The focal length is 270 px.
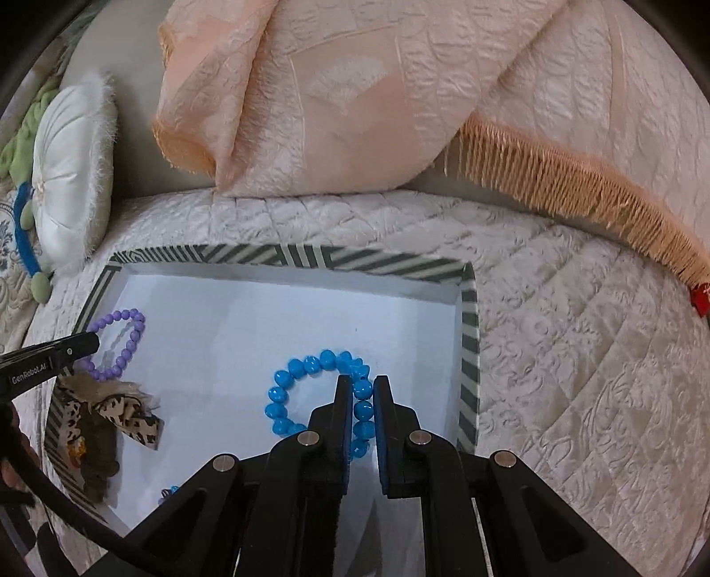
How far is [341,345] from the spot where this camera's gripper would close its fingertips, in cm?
3.3

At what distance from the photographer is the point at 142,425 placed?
0.130 m

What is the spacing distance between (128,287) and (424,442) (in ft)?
1.001

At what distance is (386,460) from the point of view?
0.226 ft

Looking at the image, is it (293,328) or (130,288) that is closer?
(293,328)

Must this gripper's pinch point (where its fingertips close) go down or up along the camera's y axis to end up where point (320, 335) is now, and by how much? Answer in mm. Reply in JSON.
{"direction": "up", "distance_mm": 24}

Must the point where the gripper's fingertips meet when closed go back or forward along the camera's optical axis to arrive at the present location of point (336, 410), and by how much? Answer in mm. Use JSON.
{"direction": "back", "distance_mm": 40}

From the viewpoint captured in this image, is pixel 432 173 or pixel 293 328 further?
pixel 432 173

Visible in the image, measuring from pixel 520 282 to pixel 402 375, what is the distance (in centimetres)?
10.4

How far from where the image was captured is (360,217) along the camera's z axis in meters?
0.212

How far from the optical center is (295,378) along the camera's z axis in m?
0.147

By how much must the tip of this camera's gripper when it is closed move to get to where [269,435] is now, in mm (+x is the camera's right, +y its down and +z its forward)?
(-48, 28, 4)

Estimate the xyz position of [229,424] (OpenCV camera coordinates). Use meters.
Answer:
(-0.074, 0.063, 0.137)

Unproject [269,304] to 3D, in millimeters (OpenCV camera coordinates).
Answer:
(-58, -7, 174)

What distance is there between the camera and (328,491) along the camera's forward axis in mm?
60

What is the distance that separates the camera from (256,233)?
0.221 m

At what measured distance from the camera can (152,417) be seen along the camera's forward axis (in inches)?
5.26

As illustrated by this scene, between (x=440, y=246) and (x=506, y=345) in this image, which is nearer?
(x=506, y=345)

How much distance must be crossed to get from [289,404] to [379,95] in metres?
0.203

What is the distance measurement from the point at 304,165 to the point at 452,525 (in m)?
0.249

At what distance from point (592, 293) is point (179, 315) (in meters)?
0.316

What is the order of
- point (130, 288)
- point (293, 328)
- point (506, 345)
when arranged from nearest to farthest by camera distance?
point (506, 345) → point (293, 328) → point (130, 288)

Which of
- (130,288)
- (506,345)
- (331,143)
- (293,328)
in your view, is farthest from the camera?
(130,288)

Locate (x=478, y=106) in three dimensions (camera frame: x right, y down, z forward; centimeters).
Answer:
(7.7, -13.3, 12.4)

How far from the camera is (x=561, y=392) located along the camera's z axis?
12.2 centimetres

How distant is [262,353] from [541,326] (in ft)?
0.568

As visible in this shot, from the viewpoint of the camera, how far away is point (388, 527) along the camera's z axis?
0.103 meters
